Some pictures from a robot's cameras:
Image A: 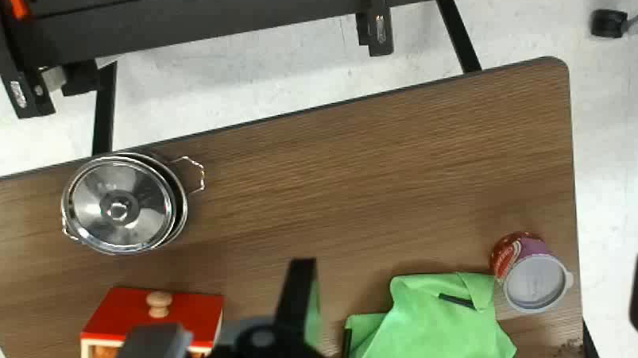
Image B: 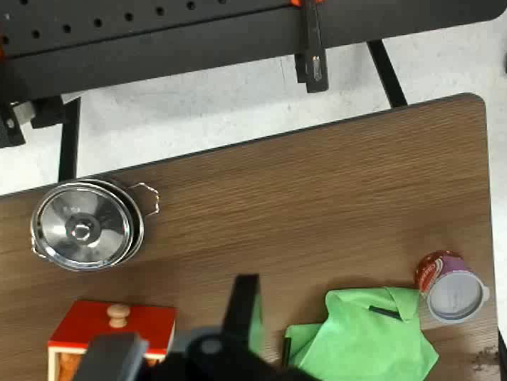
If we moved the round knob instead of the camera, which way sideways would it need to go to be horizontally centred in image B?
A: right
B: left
A: right
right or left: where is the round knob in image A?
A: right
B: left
B: left
